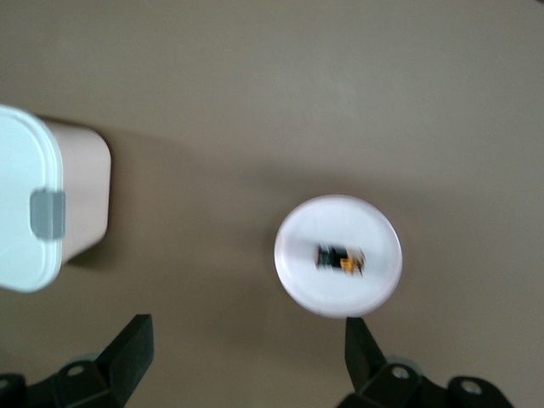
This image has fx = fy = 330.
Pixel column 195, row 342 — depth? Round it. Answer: 59 centimetres
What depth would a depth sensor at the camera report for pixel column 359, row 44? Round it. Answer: 44 centimetres
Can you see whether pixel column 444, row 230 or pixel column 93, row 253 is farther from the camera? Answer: pixel column 93, row 253
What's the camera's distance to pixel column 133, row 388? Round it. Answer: 13 centimetres
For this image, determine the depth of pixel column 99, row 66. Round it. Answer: 51 centimetres
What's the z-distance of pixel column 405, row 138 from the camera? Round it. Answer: 45 centimetres
